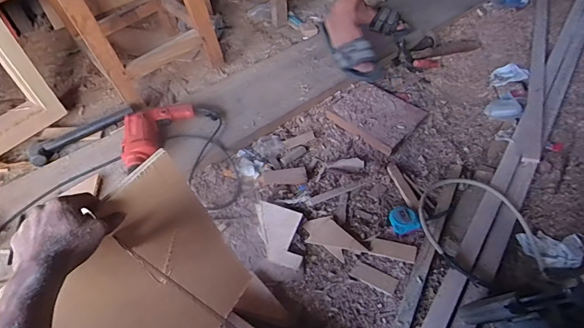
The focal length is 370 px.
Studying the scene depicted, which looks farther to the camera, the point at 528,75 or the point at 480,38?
the point at 480,38

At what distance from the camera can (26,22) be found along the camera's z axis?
1.511 metres

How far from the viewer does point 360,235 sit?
2.811 ft

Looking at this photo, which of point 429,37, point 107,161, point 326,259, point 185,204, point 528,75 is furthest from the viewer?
point 429,37

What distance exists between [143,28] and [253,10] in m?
0.479

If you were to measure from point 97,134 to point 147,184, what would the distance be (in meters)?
0.722

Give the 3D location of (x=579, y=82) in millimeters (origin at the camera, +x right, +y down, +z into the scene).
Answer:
(869, -247, 1128)

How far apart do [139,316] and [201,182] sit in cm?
47.7

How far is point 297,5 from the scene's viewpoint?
5.480 feet

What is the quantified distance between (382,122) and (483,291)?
1.704 feet

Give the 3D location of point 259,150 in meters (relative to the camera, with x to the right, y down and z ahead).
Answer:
(-0.090, -0.039, 1.038)

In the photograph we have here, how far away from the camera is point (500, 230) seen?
83.8cm

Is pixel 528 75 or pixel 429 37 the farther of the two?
pixel 429 37

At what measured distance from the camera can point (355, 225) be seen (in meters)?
0.881

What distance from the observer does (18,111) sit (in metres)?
1.093

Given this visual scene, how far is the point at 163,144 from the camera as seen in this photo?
101.6 centimetres

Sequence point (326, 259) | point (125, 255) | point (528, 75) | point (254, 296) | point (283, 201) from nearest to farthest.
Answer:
point (125, 255)
point (254, 296)
point (326, 259)
point (283, 201)
point (528, 75)

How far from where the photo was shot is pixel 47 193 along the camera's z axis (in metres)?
0.937

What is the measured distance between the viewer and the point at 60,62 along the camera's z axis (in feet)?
4.604

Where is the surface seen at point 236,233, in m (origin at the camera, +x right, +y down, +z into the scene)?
(-0.128, 0.161, 0.870)

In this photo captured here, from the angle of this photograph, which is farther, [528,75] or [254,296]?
[528,75]

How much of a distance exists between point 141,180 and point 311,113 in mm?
689

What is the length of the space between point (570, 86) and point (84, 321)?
1.354 metres
